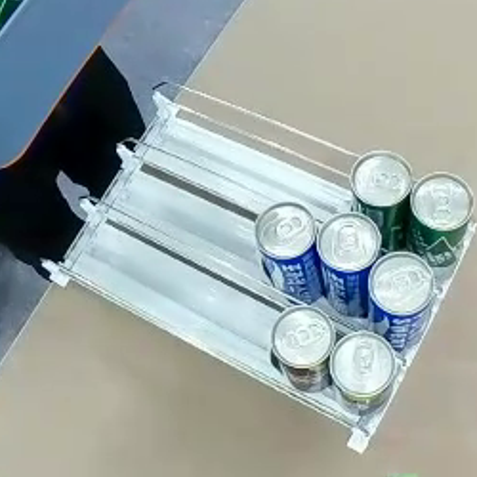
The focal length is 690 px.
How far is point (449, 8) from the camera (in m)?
0.742
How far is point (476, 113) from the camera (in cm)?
69.3
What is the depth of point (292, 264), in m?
0.556
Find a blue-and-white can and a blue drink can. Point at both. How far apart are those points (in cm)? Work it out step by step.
Blue-and-white can: at (403, 279), depth ≈ 51.4 cm
Blue drink can: at (283, 226), depth ≈ 55.5 cm
Difference across the image ≈ 9.9 cm
Depth difference = 55.5 − 51.4 = 4.1 cm
Distance = √(difference across the image² + depth difference²) = √(9.9² + 4.1²) = 10.7 cm
